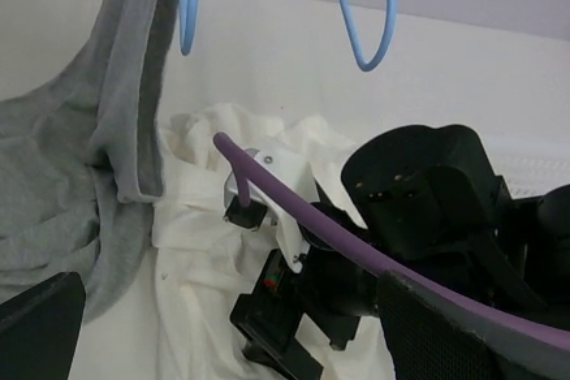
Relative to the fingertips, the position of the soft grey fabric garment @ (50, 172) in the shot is higher.
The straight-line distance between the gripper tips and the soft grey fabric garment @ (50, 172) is 14 inches.
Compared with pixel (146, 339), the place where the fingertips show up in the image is higher.
